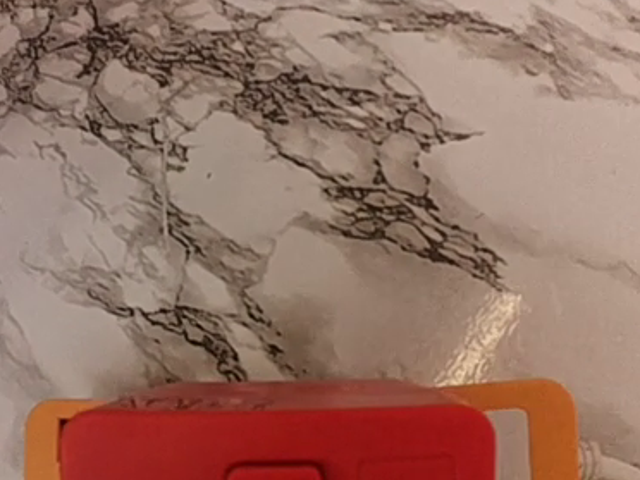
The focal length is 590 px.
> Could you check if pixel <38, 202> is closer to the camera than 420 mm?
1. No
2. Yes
2. Yes
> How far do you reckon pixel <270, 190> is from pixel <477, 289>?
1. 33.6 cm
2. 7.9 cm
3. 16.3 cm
2. 7.9 cm
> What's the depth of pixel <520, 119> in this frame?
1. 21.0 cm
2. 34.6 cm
1. 21.0 cm
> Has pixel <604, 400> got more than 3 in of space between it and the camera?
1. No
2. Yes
2. Yes
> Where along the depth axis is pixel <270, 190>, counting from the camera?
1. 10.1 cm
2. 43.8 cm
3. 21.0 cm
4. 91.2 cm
3. 21.0 cm
